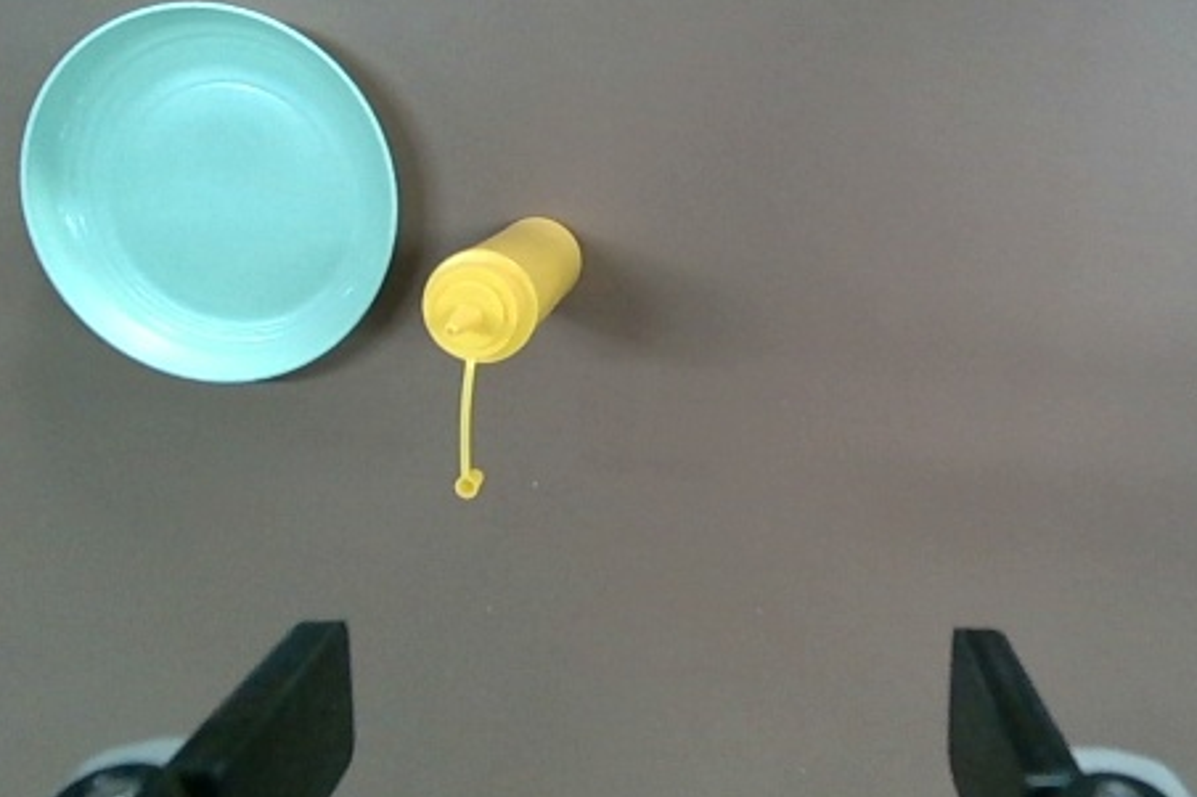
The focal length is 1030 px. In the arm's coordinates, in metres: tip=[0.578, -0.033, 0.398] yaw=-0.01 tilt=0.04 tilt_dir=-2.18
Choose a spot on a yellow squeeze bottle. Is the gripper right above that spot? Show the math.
Yellow squeeze bottle: pixel (488, 297)
Spot straight below the gripper: (716, 277)
Gap right in the picture ≈ -0.085 m
Gap up in the picture ≈ 0.016 m
Picture right, in the arm's axes = (cos(yaw), sin(yaw)) = (cos(-0.01), sin(-0.01)) = (1.000, -0.010)
Picture up, in the arm's axes = (-sin(yaw), cos(yaw)) = (0.010, 1.000)
Move = gap right × picture right + gap up × picture up = -0.085 × (1.000, -0.010) + 0.016 × (0.010, 1.000) = (-0.085, 0.017) m
Goal = tip + move = (0.578, -0.033) + (-0.085, 0.017) = (0.493, -0.016) m
Distance to move = √((-0.085)² + 0.017²) = 0.087 m
Lined up (within 0.02 m)? 0.087 ≥ 0.02, so no
